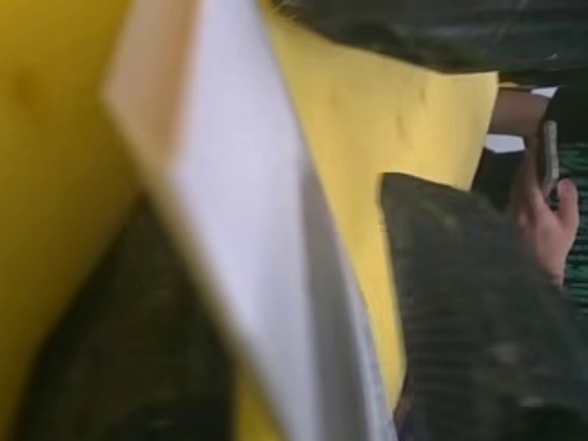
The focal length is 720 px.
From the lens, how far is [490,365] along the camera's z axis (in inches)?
2.56

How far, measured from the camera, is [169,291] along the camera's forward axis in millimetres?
68

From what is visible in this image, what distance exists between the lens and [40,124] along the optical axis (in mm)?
69

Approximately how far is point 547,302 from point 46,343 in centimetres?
4.8

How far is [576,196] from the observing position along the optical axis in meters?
0.946

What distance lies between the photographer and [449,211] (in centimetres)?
8.4

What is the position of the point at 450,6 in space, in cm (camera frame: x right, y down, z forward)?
(2.5, -3.4, 11.2)

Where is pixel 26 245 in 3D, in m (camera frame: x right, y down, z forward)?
(-0.026, 0.002, 0.068)

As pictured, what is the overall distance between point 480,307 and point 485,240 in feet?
0.035

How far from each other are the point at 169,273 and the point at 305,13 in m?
0.062

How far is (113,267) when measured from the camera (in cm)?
7.2

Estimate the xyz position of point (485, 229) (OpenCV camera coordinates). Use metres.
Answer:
(0.021, 0.001, 0.080)

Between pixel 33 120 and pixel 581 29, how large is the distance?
0.328 ft

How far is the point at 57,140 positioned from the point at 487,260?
0.045 m

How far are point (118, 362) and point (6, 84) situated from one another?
2.8cm

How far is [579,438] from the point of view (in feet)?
0.202

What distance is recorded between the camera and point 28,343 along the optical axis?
67 millimetres

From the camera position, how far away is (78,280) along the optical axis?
0.234 feet
